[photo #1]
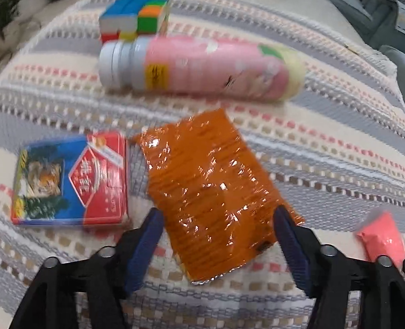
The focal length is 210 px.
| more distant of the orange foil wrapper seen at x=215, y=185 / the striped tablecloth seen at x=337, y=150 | The striped tablecloth. |
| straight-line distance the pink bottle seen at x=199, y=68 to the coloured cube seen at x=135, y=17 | 75 mm. |
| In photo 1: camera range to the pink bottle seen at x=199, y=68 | 139 mm. |
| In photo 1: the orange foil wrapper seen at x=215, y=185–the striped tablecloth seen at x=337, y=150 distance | 134 mm. |
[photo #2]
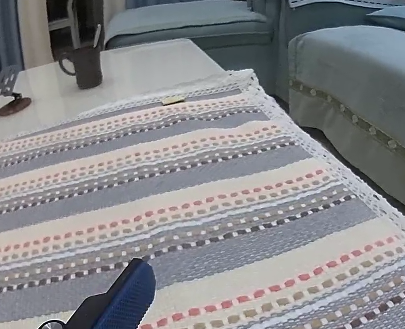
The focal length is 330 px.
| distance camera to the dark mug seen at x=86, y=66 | 710 mm. |
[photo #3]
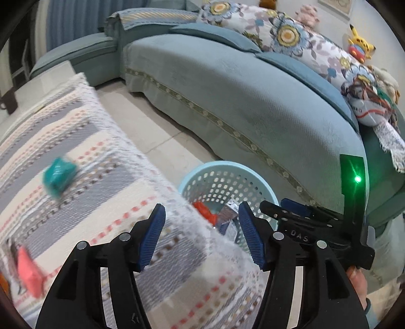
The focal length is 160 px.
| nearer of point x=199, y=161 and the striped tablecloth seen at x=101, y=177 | The striped tablecloth seen at x=101, y=177. |
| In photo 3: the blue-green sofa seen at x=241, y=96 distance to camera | 481 mm. |
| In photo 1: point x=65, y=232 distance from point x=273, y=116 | 191 mm. |
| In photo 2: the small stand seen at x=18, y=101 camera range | 703 mm. |
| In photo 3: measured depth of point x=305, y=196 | 504 mm. |
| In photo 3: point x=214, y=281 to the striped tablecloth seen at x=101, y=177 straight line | 181 mm. |
